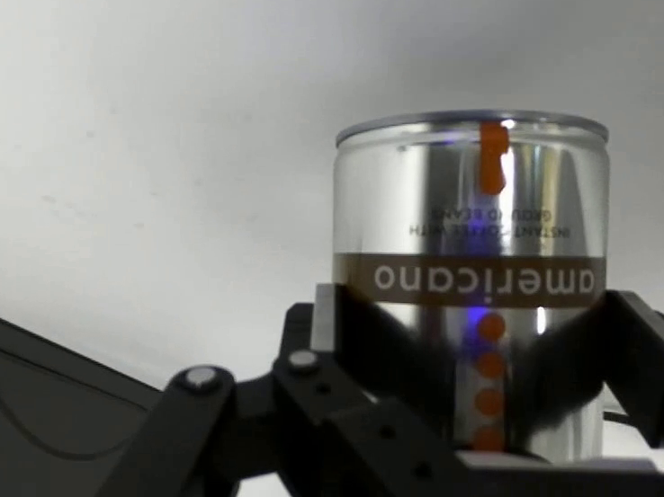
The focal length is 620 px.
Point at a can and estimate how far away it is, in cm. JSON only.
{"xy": [471, 189], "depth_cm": 13.8}
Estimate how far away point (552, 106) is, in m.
0.204
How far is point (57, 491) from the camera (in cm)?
47.9
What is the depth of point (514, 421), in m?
0.139
